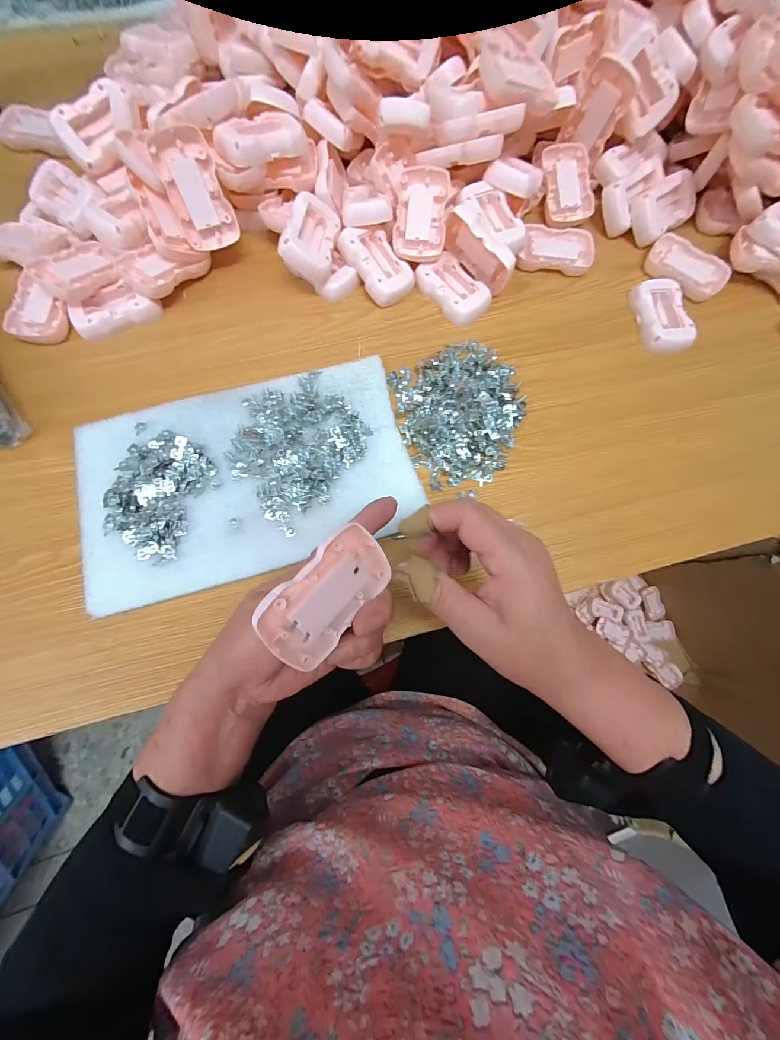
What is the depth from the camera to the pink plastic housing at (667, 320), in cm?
39.3
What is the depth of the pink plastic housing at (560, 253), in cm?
41.4
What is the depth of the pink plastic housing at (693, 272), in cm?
41.6
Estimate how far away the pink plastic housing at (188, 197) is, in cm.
35.3
